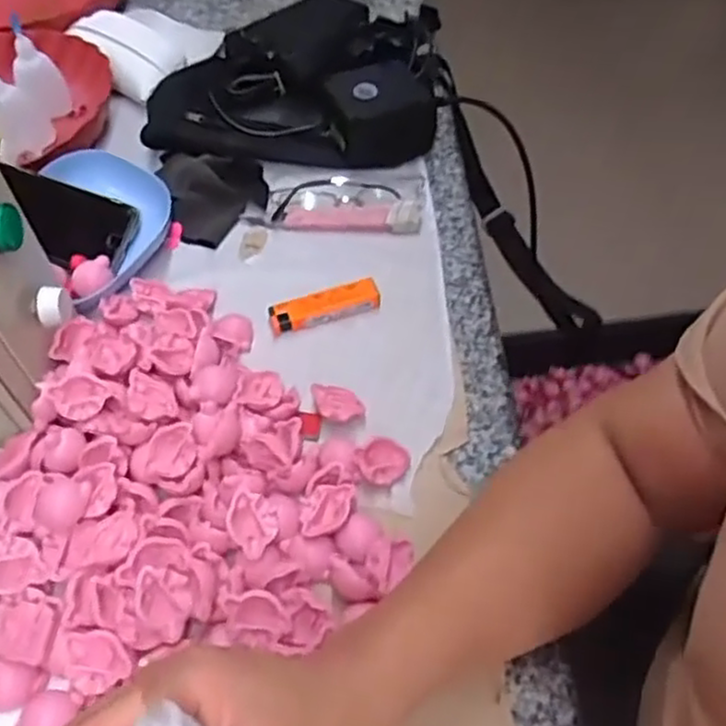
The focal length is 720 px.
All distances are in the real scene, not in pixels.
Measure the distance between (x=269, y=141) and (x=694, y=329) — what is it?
0.41 meters

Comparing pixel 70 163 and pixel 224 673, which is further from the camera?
pixel 70 163

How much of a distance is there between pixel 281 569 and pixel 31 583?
0.13 meters

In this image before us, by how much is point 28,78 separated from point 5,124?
0.242 ft

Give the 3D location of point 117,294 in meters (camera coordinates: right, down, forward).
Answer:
(-0.186, -0.052, 0.536)

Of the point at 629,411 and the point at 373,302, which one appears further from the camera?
the point at 373,302

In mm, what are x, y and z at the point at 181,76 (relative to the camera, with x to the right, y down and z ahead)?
(-177, -279, 678)

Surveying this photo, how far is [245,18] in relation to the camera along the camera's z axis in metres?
0.80

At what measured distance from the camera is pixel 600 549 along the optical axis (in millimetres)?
365

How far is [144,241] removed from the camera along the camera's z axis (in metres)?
0.56

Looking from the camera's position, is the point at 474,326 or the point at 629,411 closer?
the point at 629,411

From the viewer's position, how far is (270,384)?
477 millimetres

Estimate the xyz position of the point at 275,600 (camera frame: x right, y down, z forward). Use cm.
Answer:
(-4.7, 12.5, 39.2)

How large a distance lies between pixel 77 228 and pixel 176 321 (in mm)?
144

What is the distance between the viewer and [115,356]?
47.7 centimetres

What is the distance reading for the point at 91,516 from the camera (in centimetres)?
41.4

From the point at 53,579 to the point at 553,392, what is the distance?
1.02 meters

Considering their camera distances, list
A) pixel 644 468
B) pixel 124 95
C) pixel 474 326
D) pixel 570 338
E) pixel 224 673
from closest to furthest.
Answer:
pixel 224 673
pixel 644 468
pixel 474 326
pixel 124 95
pixel 570 338

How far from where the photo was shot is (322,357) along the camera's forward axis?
0.50 metres

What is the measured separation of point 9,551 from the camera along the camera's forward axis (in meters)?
0.39

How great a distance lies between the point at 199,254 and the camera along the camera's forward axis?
1.875 ft

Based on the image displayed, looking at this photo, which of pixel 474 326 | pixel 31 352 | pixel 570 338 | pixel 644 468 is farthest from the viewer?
pixel 570 338

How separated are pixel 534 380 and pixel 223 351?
894 mm
